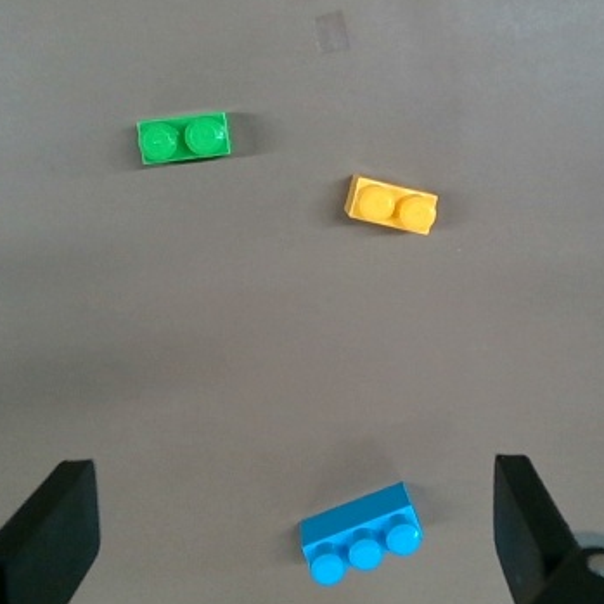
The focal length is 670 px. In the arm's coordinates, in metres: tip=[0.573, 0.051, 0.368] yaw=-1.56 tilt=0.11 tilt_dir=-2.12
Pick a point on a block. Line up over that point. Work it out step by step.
Block: at (376, 525)
Going straight down, the gripper lands at: (283, 227)
Offset right in the picture ≈ 0.065 m
Offset up in the picture ≈ -0.234 m
Picture right, in the arm's axes = (cos(yaw), sin(yaw)) = (cos(-1.56), sin(-1.56)) = (0.011, -1.000)
Picture up, in the arm's axes = (-sin(yaw), cos(yaw)) = (1.000, 0.011)
Move = offset right * picture right + offset up * picture up = 0.065 * (0.011, -1.000) + (-0.234) * (1.000, 0.011) = (-0.233, -0.068) m
Target = tip + move = (0.573, 0.051) + (-0.233, -0.068) = (0.340, -0.017) m
Distance to move = sqrt((-0.233)^2 + (-0.068)^2) = 0.243 m
Lined up already (within 0.02 m)? 0.243 >= 0.02, so no
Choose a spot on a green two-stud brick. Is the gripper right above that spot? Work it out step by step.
Green two-stud brick: at (191, 135)
Going straight down, the gripper lands at: (283, 227)
Offset right in the picture ≈ -0.062 m
Offset up in the picture ≈ 0.075 m
Picture right, in the arm's axes = (cos(yaw), sin(yaw)) = (cos(-1.56), sin(-1.56)) = (0.011, -1.000)
Picture up, in the arm's axes = (-sin(yaw), cos(yaw)) = (1.000, 0.011)
Move = offset right * picture right + offset up * picture up = -0.062 * (0.011, -1.000) + 0.075 * (1.000, 0.011) = (0.074, 0.063) m
Target = tip + move = (0.573, 0.051) + (0.074, 0.063) = (0.647, 0.114) m
Distance to move = sqrt(0.074^2 + 0.063^2) = 0.097 m
Lined up (within 0.02 m)? 0.097 >= 0.02, so no
